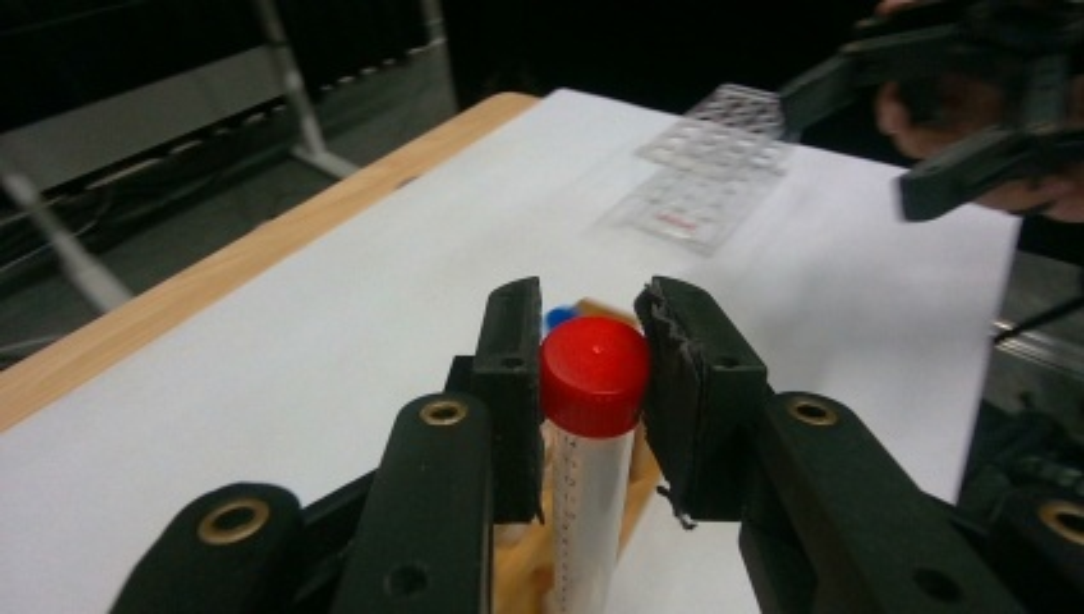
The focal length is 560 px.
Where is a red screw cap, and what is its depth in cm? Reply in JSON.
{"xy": [596, 364], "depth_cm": 8.7}
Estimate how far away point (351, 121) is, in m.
2.131
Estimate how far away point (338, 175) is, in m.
1.778
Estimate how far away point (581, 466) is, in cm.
9.6
